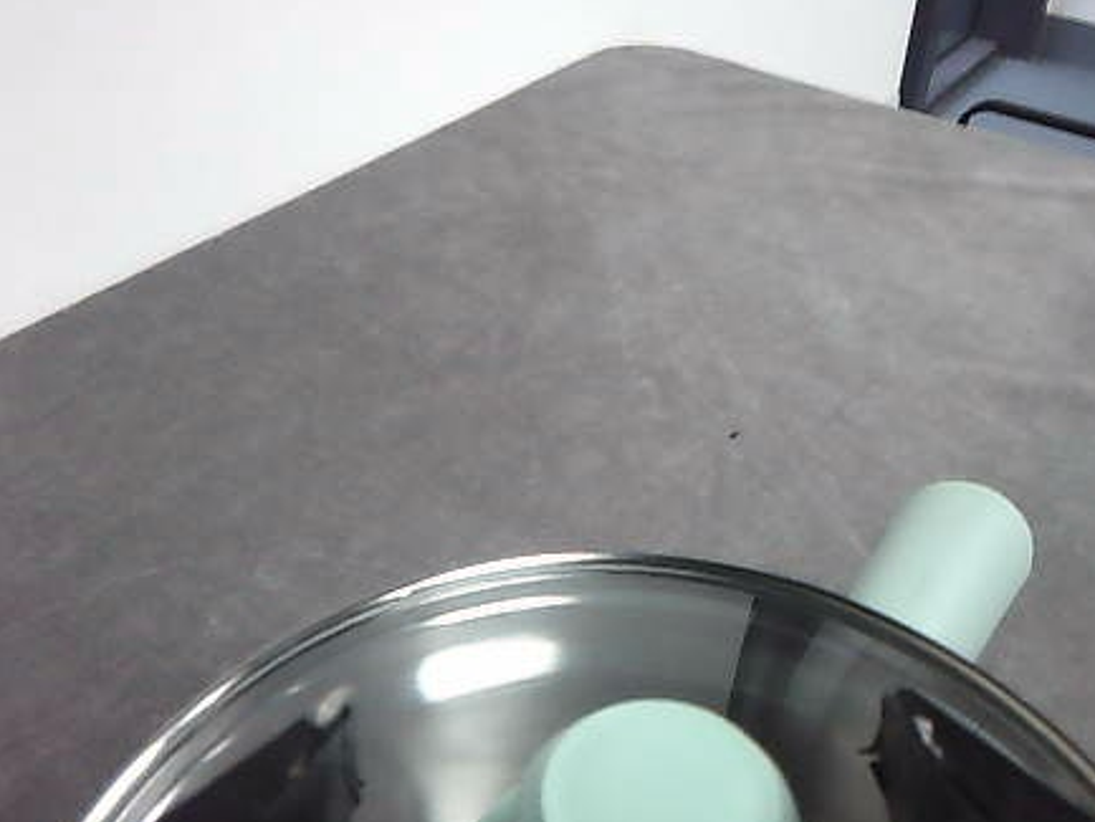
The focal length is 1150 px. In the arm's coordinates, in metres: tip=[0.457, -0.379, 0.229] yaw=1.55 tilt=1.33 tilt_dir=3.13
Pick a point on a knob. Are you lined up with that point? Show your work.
Knob: pixel (651, 820)
Spot straight below the gripper: (630, 758)
Error right in the picture ≈ 0.002 m
Error up in the picture ≈ -0.007 m
Picture right, in the arm's axes = (cos(yaw), sin(yaw)) = (cos(1.55), sin(1.55)) = (0.021, 1.000)
Picture up, in the arm's axes = (-sin(yaw), cos(yaw)) = (-1.000, 0.021)
Move = error right × picture right + error up × picture up = 0.002 × (0.021, 1.000) + (-0.007) × (-1.000, 0.021) = (0.007, 0.002) m
Goal = tip + move = (0.457, -0.379) + (0.007, 0.002) = (0.464, -0.377) m
Distance to move = √(0.007² + 0.002²) = 0.007 m
Lined up (within 0.02 m)? 0.007 < 0.02, so yes
